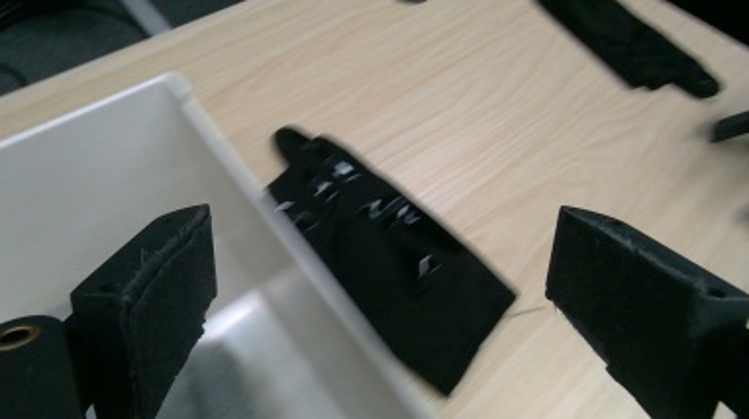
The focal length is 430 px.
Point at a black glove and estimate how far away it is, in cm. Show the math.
Pixel: (432, 300)
Opposite edges: (288, 165), (477, 345)
Size in the image = √((477 - 288)² + (345 - 165)²) = 261 px
True size ≈ 18.2 cm
Depth = focal length · true size / size in the image = 430 · 18.2 / 261 = 30.0 cm
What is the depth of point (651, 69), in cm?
42.7
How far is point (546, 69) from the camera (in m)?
0.433
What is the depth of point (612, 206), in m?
0.350
